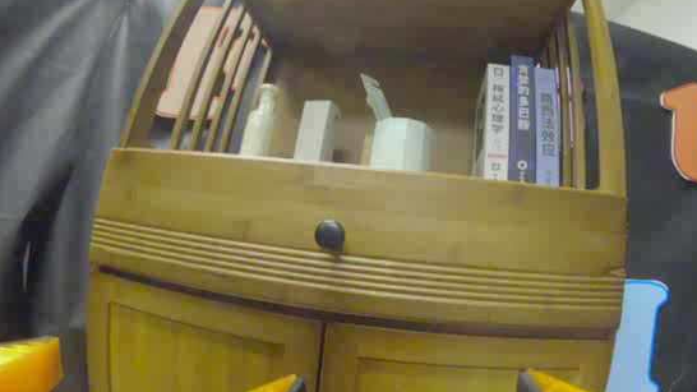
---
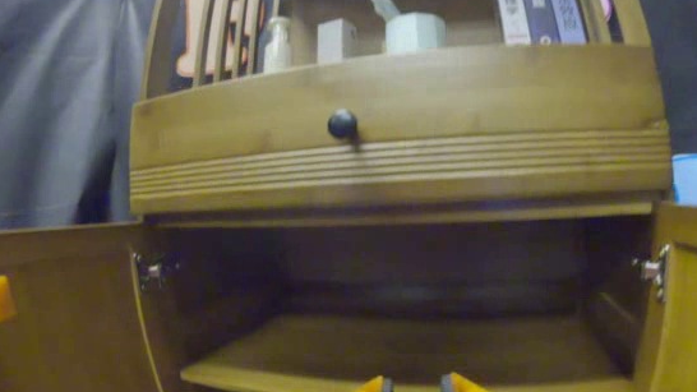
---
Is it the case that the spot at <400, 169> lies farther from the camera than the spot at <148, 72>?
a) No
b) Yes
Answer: a
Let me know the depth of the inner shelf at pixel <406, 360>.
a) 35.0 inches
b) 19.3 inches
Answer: b
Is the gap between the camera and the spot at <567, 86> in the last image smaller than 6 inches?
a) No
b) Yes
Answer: a
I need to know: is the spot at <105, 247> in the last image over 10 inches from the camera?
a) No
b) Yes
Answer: b
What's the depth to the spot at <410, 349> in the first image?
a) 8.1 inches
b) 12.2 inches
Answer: b
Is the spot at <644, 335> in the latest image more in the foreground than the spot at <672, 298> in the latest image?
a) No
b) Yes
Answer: a
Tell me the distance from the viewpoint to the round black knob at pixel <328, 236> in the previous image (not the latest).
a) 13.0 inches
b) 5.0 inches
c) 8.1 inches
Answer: a
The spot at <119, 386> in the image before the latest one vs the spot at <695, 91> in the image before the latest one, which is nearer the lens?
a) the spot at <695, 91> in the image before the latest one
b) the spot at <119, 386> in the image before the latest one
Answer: b
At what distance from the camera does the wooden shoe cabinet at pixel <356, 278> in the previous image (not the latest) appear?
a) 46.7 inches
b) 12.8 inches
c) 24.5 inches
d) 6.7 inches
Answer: b
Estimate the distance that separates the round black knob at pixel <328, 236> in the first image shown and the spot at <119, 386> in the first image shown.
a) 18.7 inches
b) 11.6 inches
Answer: b
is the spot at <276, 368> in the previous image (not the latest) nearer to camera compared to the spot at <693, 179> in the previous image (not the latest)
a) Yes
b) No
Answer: a
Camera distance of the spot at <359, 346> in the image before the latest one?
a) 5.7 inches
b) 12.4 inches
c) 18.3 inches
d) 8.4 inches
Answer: b
